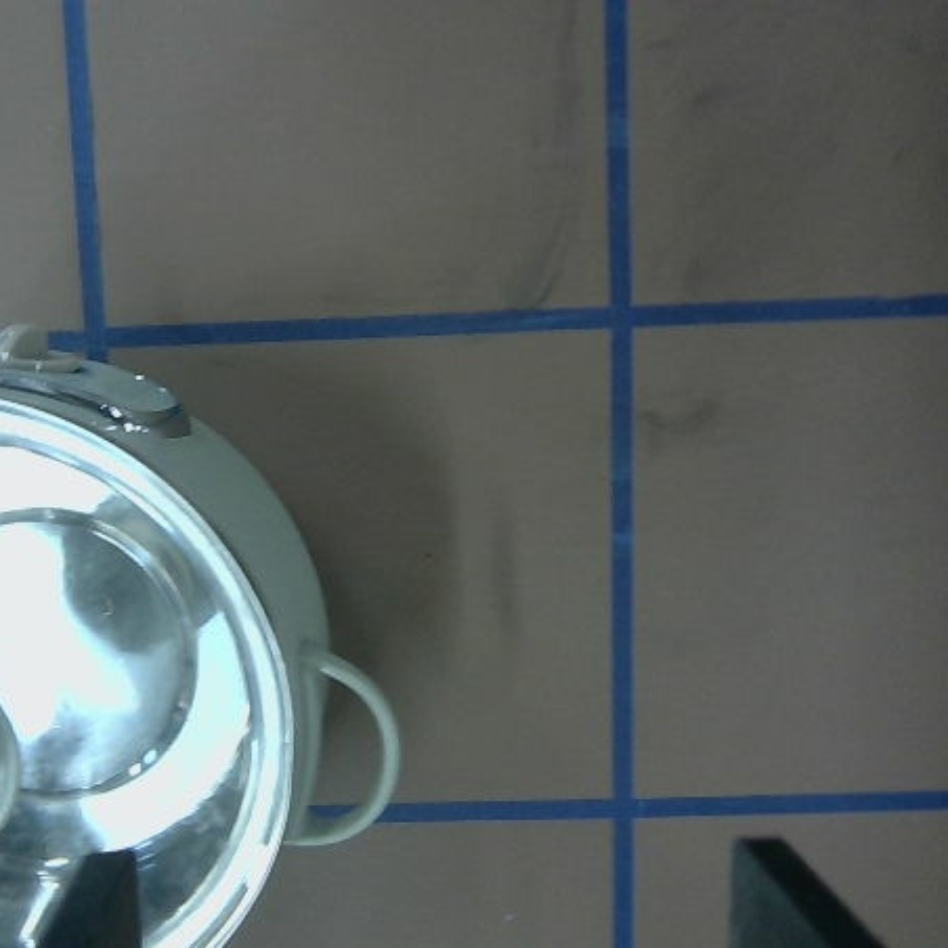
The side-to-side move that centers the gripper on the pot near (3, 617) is 159 mm left.
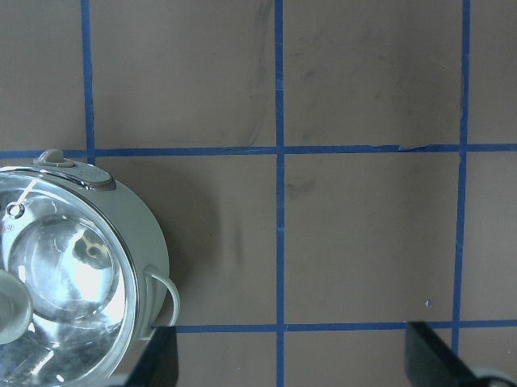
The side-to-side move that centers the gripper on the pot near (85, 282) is 219 mm left.
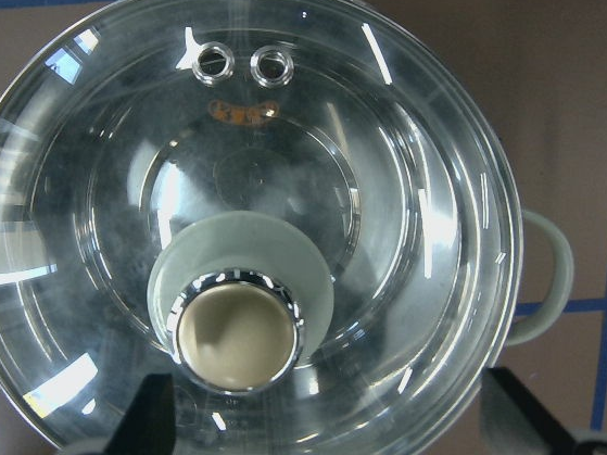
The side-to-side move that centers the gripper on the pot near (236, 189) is 42 mm left.
